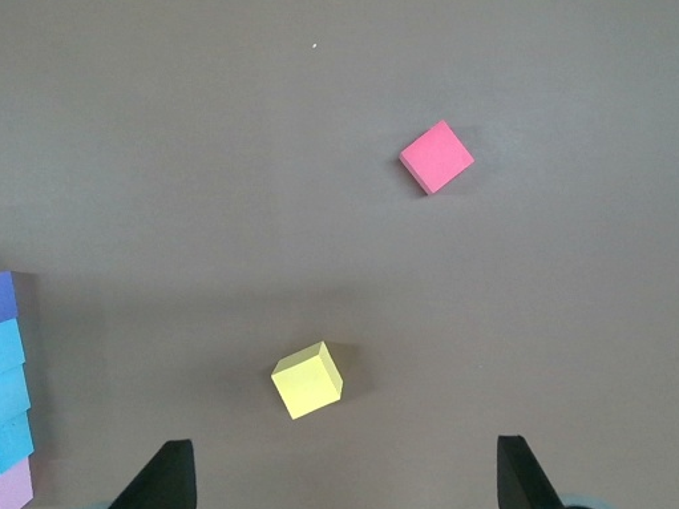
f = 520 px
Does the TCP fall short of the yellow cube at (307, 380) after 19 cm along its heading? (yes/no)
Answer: Yes
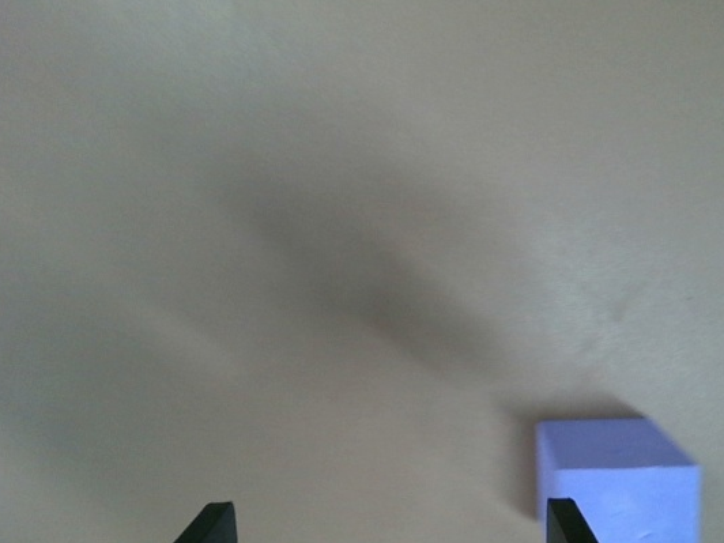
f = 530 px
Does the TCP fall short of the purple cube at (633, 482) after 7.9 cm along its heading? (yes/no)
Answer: No
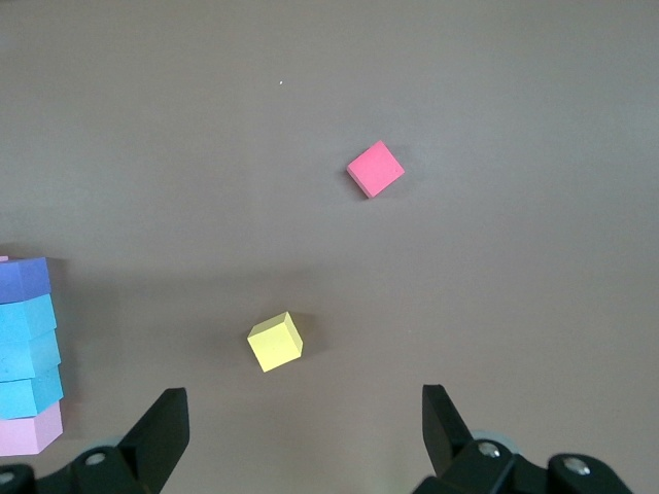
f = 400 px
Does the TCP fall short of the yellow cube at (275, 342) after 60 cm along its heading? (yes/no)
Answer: No
